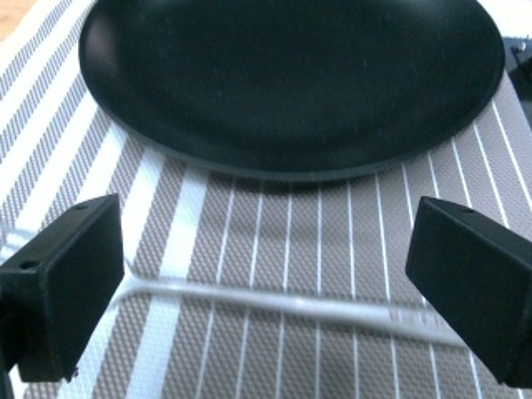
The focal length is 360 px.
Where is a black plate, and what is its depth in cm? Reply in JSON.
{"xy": [296, 90], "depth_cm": 19.4}
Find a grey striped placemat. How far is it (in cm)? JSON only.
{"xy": [34, 153], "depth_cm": 17.8}
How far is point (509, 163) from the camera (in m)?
0.165
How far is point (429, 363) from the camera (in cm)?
12.0
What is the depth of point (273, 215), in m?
0.154
